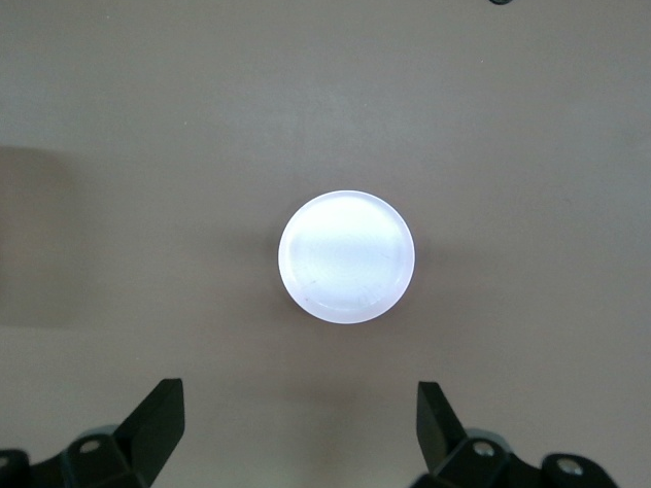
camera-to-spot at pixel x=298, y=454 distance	60.4 cm
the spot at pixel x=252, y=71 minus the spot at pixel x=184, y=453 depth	-8.9 cm
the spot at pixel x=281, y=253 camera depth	54.1 cm
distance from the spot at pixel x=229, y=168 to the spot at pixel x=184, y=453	43.9 cm
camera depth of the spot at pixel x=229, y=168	54.1 cm
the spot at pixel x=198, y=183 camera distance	54.5 cm
